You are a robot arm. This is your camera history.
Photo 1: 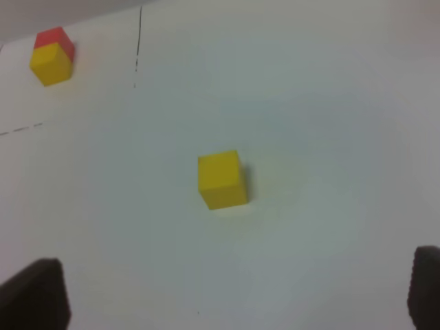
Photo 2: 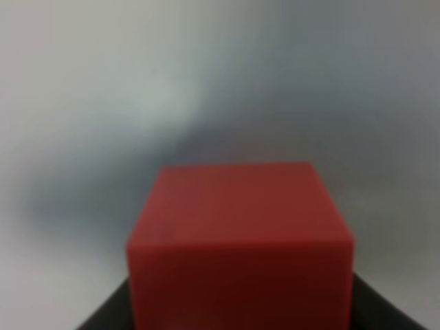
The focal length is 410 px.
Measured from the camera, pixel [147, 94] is 13 cm away.
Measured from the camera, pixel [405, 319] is 10 cm away.
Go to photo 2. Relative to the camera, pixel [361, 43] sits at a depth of 12 cm.
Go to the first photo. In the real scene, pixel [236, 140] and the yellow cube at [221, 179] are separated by 9 cm, point to point.
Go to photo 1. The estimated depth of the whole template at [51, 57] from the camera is 58 cm.
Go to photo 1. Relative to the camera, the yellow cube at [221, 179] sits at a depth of 38 cm.
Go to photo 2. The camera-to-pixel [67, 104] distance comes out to 14 cm.
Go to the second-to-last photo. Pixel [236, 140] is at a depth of 46 cm.
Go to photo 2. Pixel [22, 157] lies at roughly 14 cm from the camera.
